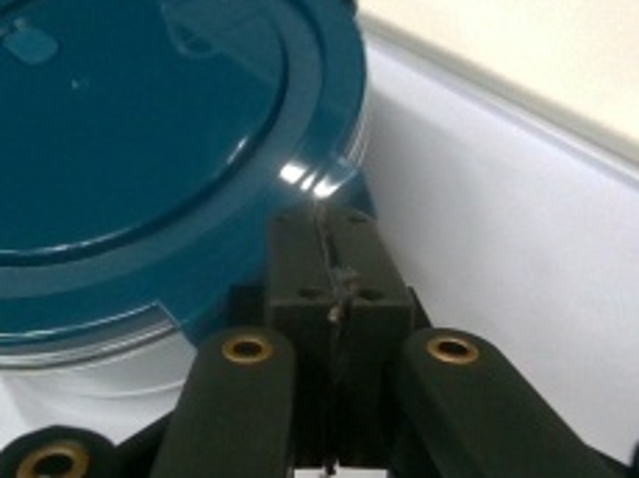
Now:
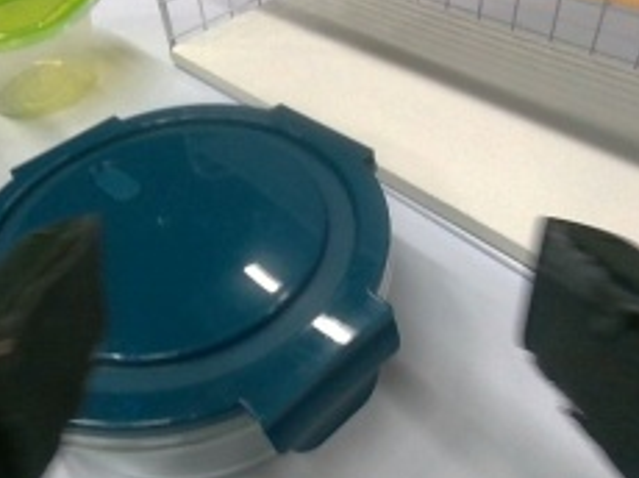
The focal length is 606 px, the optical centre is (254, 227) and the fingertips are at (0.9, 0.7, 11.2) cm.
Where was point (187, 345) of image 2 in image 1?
[97, 235]
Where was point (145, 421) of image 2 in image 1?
[34, 331]
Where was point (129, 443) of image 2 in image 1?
[12, 360]
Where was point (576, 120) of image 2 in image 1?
out of view
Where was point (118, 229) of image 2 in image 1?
[25, 97]
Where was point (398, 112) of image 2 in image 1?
out of view
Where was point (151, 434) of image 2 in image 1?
[38, 349]
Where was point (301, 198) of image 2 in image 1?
[255, 43]
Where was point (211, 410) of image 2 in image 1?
[119, 315]
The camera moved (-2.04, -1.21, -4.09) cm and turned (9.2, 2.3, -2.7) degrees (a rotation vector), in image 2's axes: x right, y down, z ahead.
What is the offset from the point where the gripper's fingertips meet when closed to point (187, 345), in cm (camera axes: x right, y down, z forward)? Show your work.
Match in image 1: (97, 235)
Lens distortion: small
With the camera's turn undone = (97, 235) rotated by (-9.2, -2.3, 2.7) degrees = (66, 326)
Parallax in x = 66 − 187 = -121 px
Pixels from centre = 66 − 254 = -188 px
Depth = (focal length × move right − pixels from centre × move ahead) / parallax = (606 × (-2.04) − (-188) × (-4.09)) / (-121) = (-1236.24 − 768.92) / (-121) = -2005.16 / (-121) = 16.6 cm
Right of the camera = (x − centre x) × depth / focal length = (187 − 254) × 16.6 / 606 = -1.8 cm
Down from the camera = (y − centre y) × depth / focal length = (345 − 227) × 16.6 / 606 = 3.2 cm
From the fingertips = (right, down, depth) − fingertips = (-1.8, 3.2, 16.6) − (0.9, 0.7, 11.2) = (-2.7, 2.5, 5.4) cm
Between the fingers? no
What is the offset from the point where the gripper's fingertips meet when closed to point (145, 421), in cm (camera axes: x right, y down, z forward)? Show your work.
Match in image 1: (34, 331)
Lens distortion: small
With the camera's turn undone = (34, 331) rotated by (-9.2, -2.3, 2.7) degrees = (-11, 426)
Parallax in x = -11 − 145 = -156 px
Pixels from centre = -11 − 254 = -265 px
Depth = (focal length × move right − pixels from centre × move ahead) / parallax = (606 × (-2.04) − (-265) × (-4.09)) / (-156) = (-1236.24 − 1083.85) / (-156) = -2320.09 / (-156) = 14.9 cm
Right of the camera = (x − centre x) × depth / focal length = (145 − 254) × 14.9 / 606 = -2.7 cm
Down from the camera = (y − centre y) × depth / focal length = (421 − 227) × 14.9 / 606 = 4.8 cm
From the fingertips = (right, down, depth) − fingertips = (-2.7, 4.8, 14.9) − (0.9, 0.7, 11.2) = (-3.6, 4.1, 3.7) cm
Between the fingers? no
